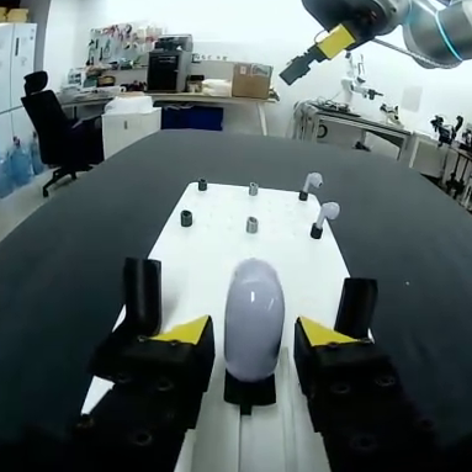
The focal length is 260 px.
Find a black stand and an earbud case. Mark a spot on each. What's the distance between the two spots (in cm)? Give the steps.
Black stand: at (252, 387), depth ≈ 9.1 cm
Earbud case: at (254, 311), depth ≈ 9.0 cm
Difference across the image ≈ 3.5 cm
Depth difference = 9.1 - 9.0 = 0.1 cm
Straight-line distance = sqrt(difference across the image^2 + depth difference^2) = sqrt(3.5^2 + 0.1^2) = 3.5 cm
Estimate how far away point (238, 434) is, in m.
0.088
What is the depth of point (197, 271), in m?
0.183
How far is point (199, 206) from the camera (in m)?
0.266
